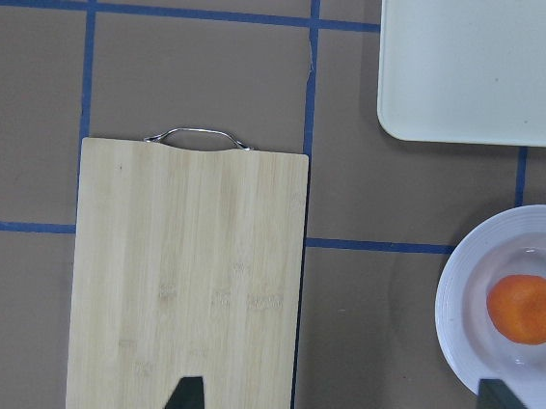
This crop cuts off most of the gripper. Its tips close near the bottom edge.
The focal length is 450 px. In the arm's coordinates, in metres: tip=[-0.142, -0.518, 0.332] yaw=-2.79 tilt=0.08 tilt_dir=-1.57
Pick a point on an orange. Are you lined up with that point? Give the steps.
Orange: at (527, 308)
Where the gripper would land: (305, 273)
Offset right in the picture ≈ 0.217 m
Offset up in the picture ≈ -0.030 m
Picture right, in the arm's axes = (cos(yaw), sin(yaw)) = (cos(-2.79), sin(-2.79)) = (-0.939, -0.344)
Picture up, in the arm's axes = (-sin(yaw), cos(yaw)) = (0.344, -0.939)
Move = offset right × picture right + offset up × picture up = 0.217 × (-0.939, -0.344) + (-0.030) × (0.344, -0.939) = (-0.214, -0.046) m
New position = tip + move = (-0.142, -0.518) + (-0.214, -0.046) = (-0.356, -0.564) m
Length of the move = √((-0.214)² + (-0.046)²) = 0.219 m
Lined up (within 0.02 m)? 0.219 ≥ 0.02, so no
